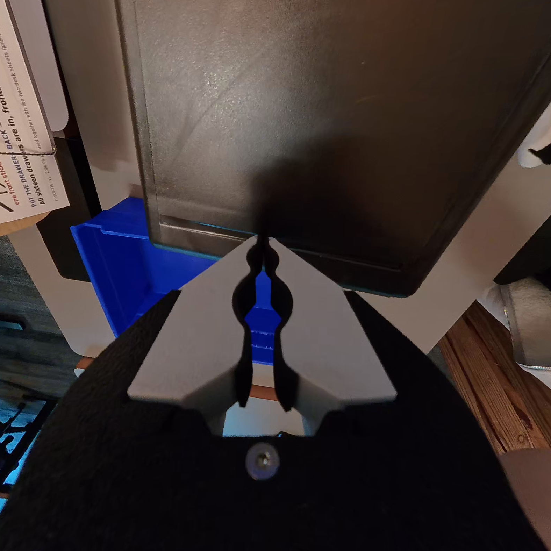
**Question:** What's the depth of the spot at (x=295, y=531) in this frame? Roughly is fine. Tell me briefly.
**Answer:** Maybe 0.04m.

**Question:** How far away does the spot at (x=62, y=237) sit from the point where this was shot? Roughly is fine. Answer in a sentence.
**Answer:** It's roughly 0.44m from the lens.

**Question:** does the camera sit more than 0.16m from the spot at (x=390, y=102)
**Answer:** No

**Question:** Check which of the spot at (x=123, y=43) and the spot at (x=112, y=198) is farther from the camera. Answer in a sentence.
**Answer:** I think the spot at (x=112, y=198).

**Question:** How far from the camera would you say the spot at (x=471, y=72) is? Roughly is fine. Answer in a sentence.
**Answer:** Its depth is about 0.10m.

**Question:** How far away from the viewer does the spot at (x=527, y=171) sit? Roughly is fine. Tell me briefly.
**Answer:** 0.32m from the camera.

